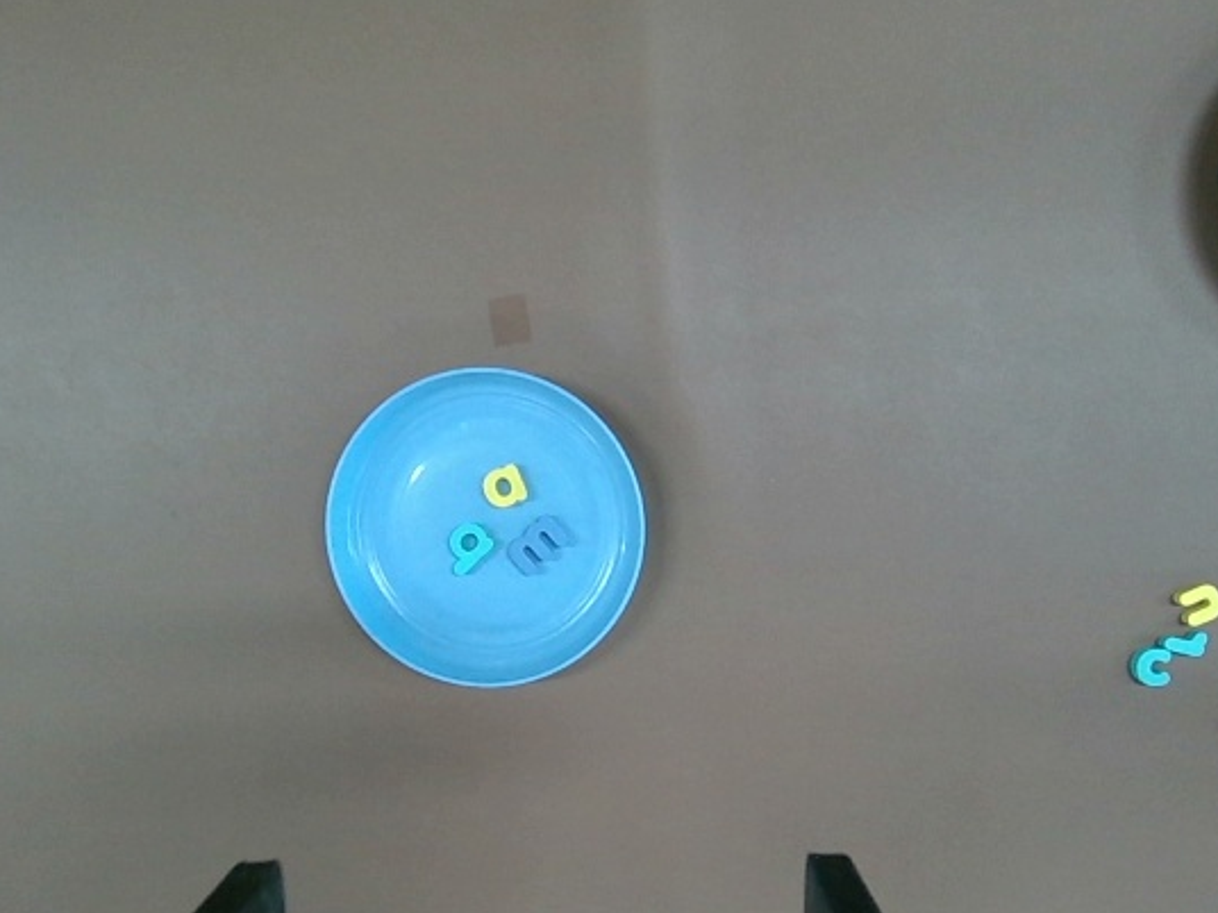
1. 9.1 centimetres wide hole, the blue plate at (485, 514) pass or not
No.
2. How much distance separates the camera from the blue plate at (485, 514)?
Roughly 22.1 inches.
